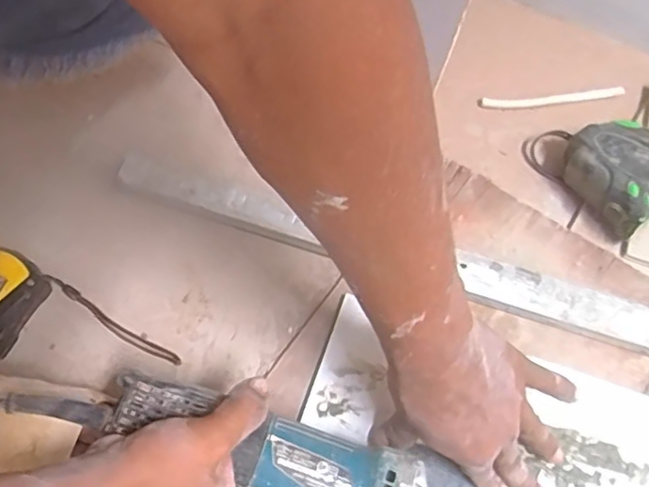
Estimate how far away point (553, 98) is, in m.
0.569
